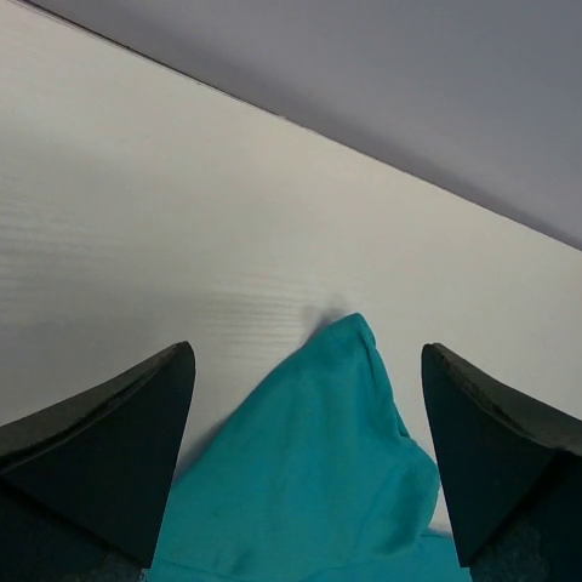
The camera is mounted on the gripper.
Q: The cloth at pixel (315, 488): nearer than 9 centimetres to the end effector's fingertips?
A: no
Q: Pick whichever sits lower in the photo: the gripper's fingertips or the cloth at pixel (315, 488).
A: the cloth at pixel (315, 488)
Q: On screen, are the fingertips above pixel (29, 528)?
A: yes
